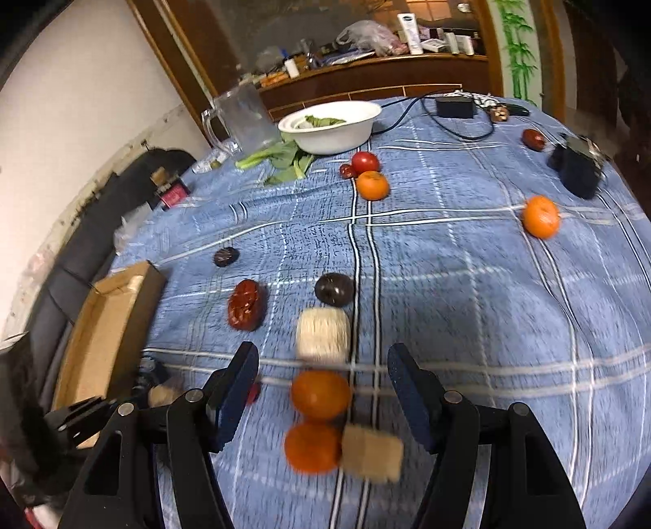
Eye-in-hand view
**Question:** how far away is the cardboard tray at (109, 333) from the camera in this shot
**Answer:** Approximately 10.6 in.

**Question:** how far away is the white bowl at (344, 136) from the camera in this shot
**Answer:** Approximately 11.4 in.

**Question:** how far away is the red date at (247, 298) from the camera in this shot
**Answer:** Approximately 7.6 in.

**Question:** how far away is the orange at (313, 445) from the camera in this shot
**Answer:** Approximately 4.3 in.

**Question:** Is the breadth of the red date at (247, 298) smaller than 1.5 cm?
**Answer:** Nope

